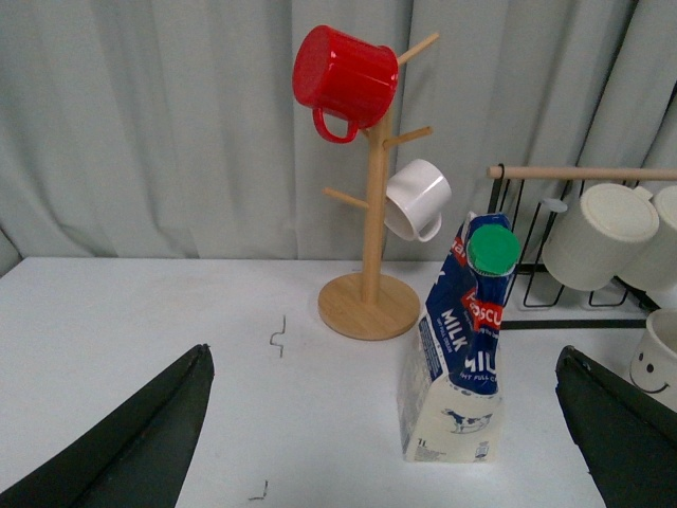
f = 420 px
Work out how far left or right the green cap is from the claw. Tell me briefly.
My estimate is 0.09 m to the right.
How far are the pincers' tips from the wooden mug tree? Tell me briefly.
0.41 m.
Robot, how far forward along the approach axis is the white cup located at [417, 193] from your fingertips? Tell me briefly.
The white cup located at [417, 193]: 0.35 m.
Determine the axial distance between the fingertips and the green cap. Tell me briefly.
0.15 m forward.
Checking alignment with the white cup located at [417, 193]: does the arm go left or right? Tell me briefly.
The answer is right.
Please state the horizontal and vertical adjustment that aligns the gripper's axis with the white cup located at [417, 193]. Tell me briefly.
Move 0.08 m to the right and 0.10 m down.
